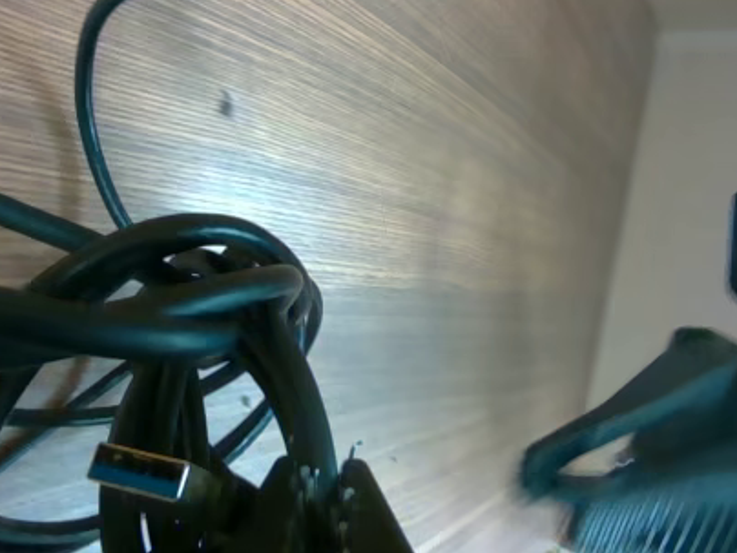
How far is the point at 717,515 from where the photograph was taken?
15.8 centimetres

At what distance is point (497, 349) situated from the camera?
0.57 m

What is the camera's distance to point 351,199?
33.8cm

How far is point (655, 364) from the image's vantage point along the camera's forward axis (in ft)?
0.66

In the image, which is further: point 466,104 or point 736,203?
point 466,104

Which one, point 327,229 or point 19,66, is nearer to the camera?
point 19,66

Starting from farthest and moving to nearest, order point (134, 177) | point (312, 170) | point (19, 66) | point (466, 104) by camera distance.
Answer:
point (466, 104)
point (312, 170)
point (134, 177)
point (19, 66)

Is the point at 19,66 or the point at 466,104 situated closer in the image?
the point at 19,66

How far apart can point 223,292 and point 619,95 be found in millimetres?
774

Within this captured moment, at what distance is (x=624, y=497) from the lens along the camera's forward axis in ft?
0.51

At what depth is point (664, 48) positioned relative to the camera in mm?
883

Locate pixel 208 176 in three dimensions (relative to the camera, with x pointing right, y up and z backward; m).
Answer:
(-0.069, 0.043, -0.251)

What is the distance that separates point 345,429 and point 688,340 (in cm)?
21.8

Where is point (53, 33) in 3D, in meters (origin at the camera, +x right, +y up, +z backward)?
(-0.104, 0.080, -0.187)

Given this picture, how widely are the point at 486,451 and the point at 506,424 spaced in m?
0.05

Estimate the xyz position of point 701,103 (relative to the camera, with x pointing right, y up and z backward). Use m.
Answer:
(0.463, 0.242, -0.856)

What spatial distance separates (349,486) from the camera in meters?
0.08

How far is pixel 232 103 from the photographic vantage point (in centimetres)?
25.5

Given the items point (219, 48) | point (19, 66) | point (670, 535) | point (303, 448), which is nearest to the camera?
point (303, 448)

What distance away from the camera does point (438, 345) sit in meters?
0.47

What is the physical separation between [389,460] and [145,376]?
0.36m

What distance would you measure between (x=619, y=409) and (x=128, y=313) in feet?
0.51

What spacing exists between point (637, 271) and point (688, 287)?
6.9cm
